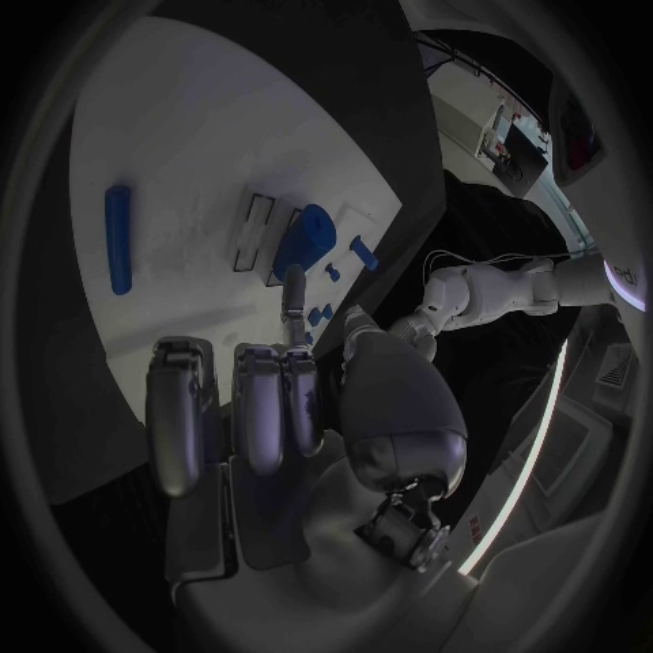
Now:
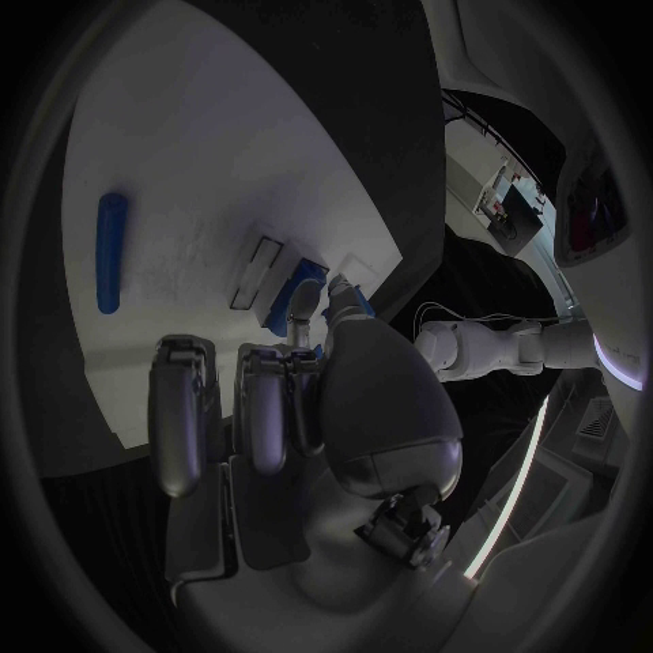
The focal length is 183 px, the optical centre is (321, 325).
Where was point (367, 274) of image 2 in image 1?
[367, 223]
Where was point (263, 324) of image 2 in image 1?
[267, 283]
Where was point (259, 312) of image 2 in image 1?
[261, 271]
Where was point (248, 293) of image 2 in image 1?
[249, 254]
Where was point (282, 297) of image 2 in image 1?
[282, 251]
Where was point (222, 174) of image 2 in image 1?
[210, 147]
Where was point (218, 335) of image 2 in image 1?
[224, 303]
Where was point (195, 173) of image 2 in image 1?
[185, 152]
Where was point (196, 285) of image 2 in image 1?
[200, 254]
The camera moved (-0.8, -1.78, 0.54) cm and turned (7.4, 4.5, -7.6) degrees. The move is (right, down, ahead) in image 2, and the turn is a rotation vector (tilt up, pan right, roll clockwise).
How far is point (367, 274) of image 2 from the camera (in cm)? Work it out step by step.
Same point in image 1: (367, 223)
Lens distortion: too large to triangulate
Depth by eye ≈ 25.8 cm
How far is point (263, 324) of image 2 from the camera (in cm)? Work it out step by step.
Same point in image 1: (267, 283)
Lens distortion: too large to triangulate
Depth by eye ≈ 16.2 cm
